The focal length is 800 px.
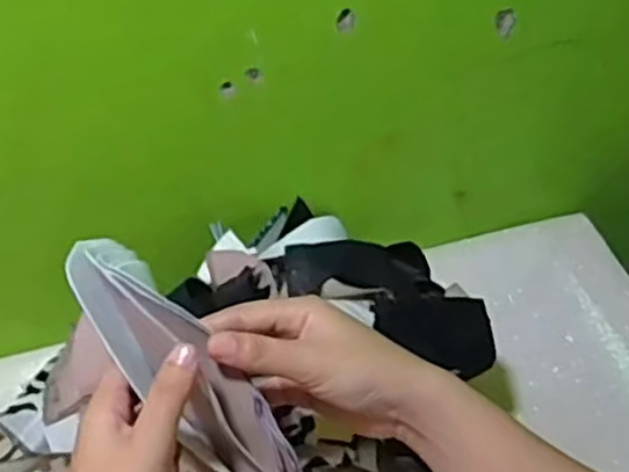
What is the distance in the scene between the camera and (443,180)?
0.824 m

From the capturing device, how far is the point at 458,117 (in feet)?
2.556

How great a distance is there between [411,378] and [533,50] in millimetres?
461

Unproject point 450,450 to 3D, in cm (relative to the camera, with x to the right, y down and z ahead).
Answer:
(7.0, 11.1, 40.5)

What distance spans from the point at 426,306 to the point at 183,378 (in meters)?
0.308

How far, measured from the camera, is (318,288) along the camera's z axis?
63.6 centimetres

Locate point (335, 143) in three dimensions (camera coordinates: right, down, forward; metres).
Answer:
(0.021, -0.088, 0.761)

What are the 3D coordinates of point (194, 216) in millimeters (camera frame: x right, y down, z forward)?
(-115, -18, 765)

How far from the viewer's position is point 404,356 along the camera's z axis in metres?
0.410

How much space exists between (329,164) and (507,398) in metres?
0.284

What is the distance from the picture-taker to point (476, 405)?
1.323 ft

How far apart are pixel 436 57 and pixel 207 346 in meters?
0.432

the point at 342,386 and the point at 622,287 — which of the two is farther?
the point at 622,287

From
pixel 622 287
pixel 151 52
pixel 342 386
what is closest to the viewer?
pixel 342 386

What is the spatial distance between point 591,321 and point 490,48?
292 mm

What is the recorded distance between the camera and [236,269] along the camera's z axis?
0.735 metres

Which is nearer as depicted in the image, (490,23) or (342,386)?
(342,386)

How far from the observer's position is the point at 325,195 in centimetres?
79.9

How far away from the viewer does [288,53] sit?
675 millimetres

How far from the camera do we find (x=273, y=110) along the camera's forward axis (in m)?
0.711

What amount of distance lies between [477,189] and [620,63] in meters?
0.194

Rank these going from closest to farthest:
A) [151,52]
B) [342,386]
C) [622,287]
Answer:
[342,386] < [151,52] < [622,287]
